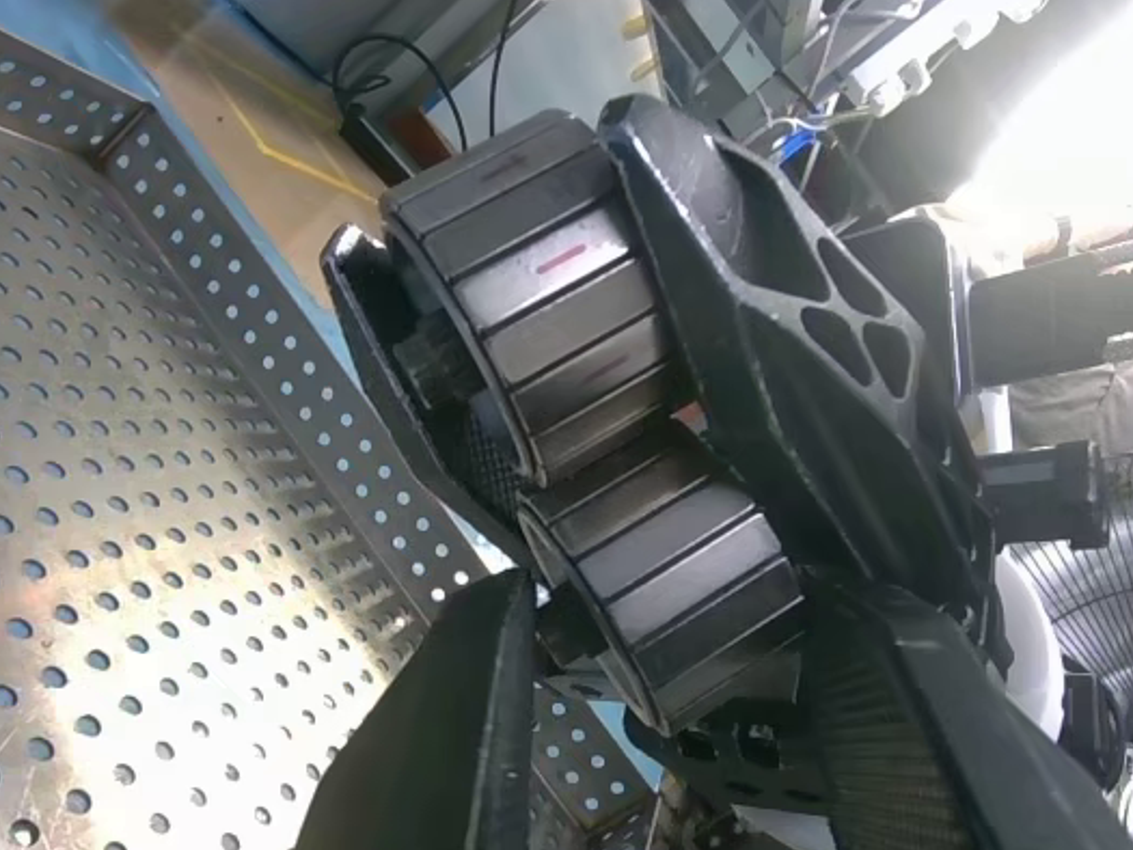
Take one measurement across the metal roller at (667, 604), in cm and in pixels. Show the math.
Actual span ≈ 3.0 cm
Opposite edges: (598, 465), (716, 703)
Span in pixels = √((716 - 598)² + (703 - 465)²) = 266 px
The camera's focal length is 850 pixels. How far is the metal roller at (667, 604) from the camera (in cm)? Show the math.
Depth = focal length · actual span / span in pixels = 850 · 3.0 / 266 = 9.6 cm
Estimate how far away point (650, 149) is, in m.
0.078
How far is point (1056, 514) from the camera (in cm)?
11.6
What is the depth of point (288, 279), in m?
0.470
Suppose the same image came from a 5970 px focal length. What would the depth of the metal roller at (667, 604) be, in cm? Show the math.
Depth = focal length · actual span / span in pixels = 5970 · 3.0 / 266 = 67.3 cm
